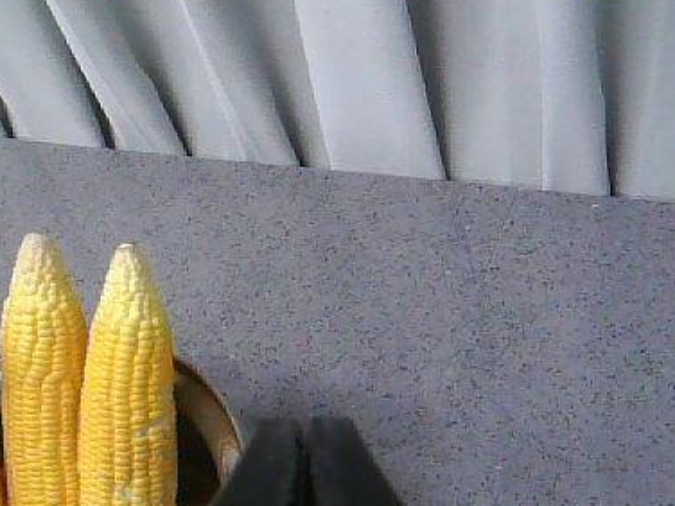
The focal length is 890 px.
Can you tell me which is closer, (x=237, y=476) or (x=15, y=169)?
(x=237, y=476)

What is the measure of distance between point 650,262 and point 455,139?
170mm

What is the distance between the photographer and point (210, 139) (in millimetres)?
795

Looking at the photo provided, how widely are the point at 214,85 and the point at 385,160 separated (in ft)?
0.488

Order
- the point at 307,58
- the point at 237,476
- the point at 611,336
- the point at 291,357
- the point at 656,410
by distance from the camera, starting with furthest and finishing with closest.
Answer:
1. the point at 307,58
2. the point at 291,357
3. the point at 611,336
4. the point at 656,410
5. the point at 237,476

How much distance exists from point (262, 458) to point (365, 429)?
0.471m

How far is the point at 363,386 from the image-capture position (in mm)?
587

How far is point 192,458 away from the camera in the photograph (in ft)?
1.462

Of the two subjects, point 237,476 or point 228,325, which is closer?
point 237,476

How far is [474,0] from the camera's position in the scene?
1.940 ft

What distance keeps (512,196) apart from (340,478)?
60.1cm

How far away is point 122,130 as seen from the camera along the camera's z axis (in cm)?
81.3

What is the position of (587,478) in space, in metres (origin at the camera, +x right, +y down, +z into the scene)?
(0.141, 0.127, 0.507)

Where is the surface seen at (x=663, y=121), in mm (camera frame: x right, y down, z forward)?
(218, -88, 607)

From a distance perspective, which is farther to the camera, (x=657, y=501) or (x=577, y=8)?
(x=577, y=8)

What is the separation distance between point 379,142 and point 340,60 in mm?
80

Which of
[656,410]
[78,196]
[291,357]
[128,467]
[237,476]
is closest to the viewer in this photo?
[237,476]

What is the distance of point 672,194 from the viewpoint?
2.103 feet

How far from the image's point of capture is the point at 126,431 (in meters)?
0.412

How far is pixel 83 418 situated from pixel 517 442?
0.841 feet

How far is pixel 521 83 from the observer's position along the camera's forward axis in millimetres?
626

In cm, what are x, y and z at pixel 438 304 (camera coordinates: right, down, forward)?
(7.1, 3.6, 62.2)

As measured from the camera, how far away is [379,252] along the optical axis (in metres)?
0.670
